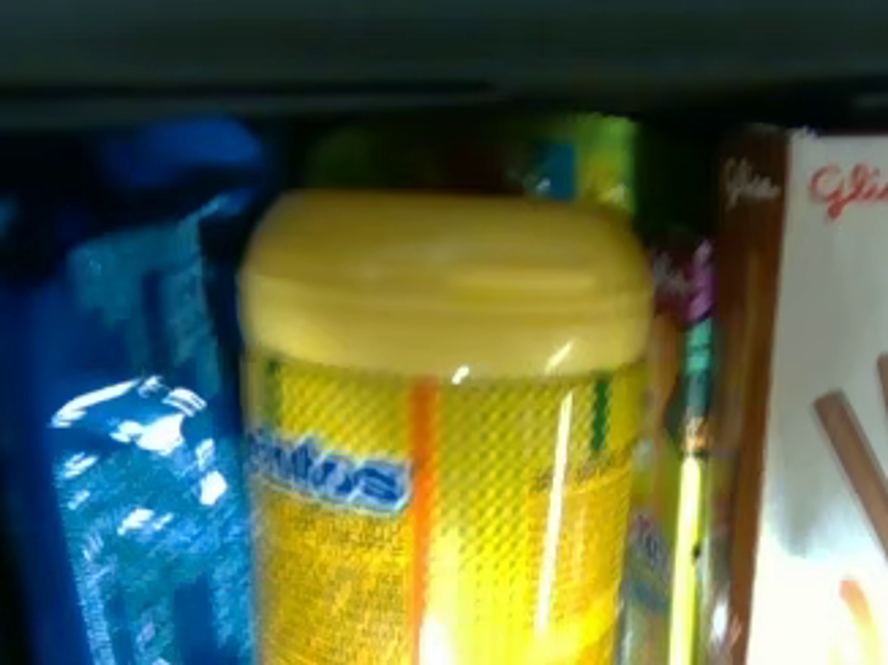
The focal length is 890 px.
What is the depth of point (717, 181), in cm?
11.8
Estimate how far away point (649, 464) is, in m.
0.141
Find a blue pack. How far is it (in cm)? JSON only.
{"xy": [102, 252], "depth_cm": 11.8}
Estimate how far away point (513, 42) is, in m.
0.085
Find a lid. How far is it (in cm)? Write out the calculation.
Pixel: (409, 284)
Edges: (243, 275), (648, 299)
Size in the image = √((648 − 243)² + (299 − 275)²) = 406 px
Physical size ≈ 4.9 cm
Depth = focal length × physical size / size in the image = 890 × 4.9 / 406 = 10.7 cm
